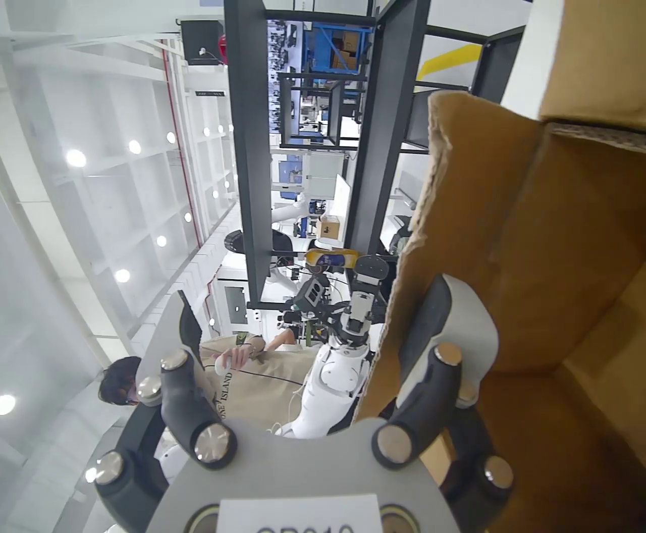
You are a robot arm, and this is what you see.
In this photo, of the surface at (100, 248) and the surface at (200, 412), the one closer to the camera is the surface at (200, 412).
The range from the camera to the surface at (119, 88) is 3.75 m.
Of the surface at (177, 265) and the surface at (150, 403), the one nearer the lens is the surface at (150, 403).
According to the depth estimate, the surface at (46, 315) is 3.25 m from the camera.
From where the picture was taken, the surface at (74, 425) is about 3.42 m away.
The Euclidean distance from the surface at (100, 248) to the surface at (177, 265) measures 1.64 m.
